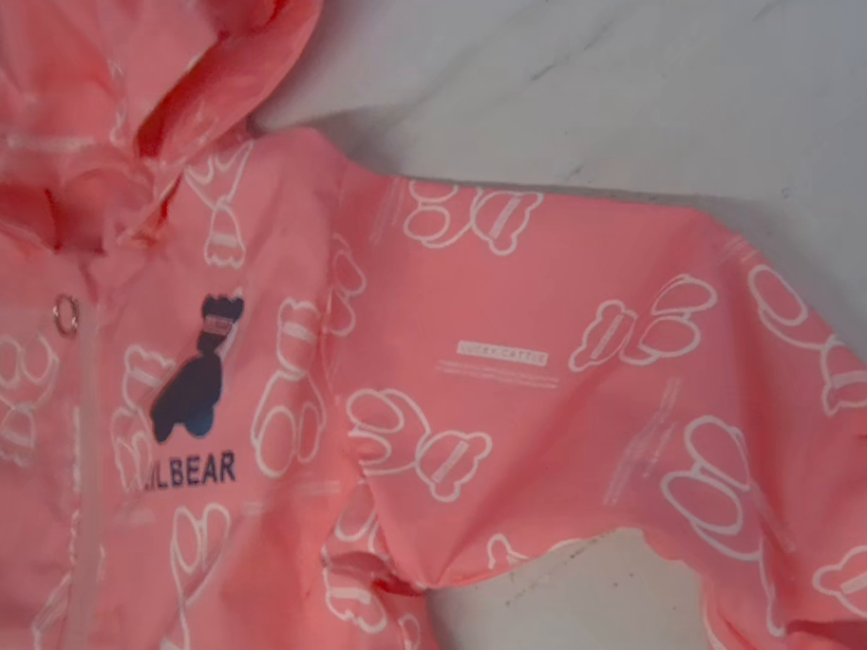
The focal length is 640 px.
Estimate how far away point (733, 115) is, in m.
0.279
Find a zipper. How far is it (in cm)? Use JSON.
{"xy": [85, 571], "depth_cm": 32.0}
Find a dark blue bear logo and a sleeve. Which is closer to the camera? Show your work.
Dark blue bear logo: at (187, 401), depth ≈ 30.6 cm
Sleeve: at (585, 373), depth ≈ 26.1 cm
Depths: 26.1 < 30.6
Closer to the camera: sleeve
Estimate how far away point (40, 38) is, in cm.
30.6
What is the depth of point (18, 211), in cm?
34.3
